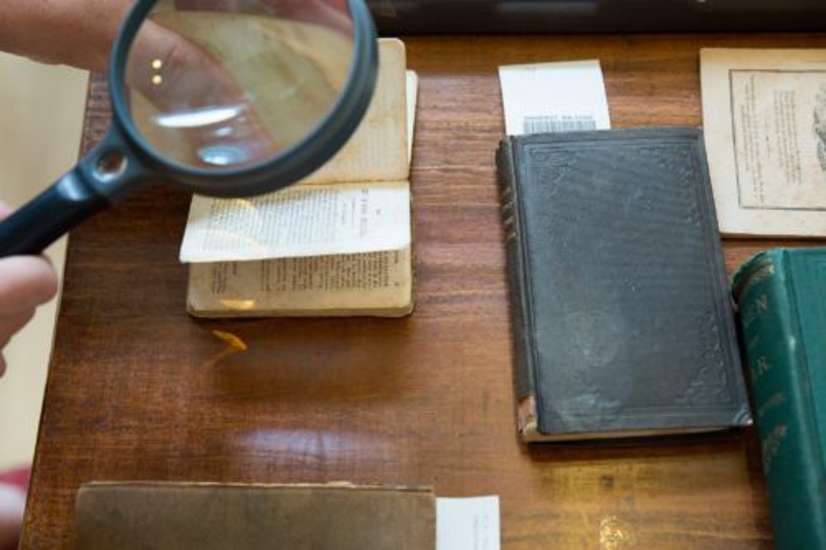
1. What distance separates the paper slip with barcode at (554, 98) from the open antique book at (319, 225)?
189 mm.
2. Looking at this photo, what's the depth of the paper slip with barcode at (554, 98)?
837 mm.
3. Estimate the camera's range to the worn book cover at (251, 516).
714 mm.
